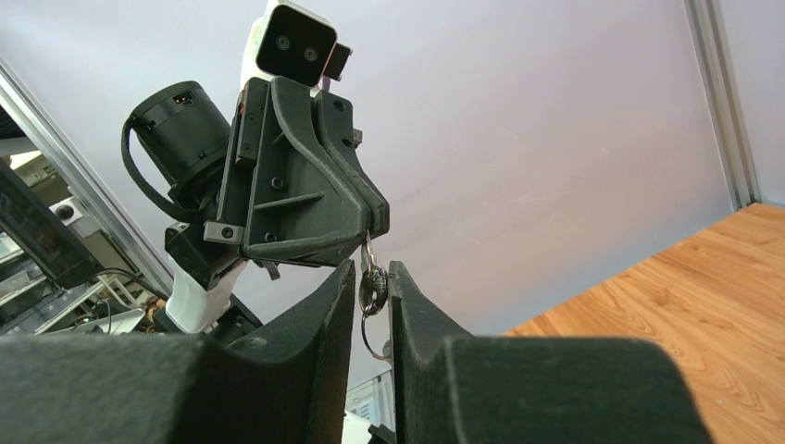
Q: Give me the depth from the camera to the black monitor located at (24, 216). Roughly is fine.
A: ~20 in
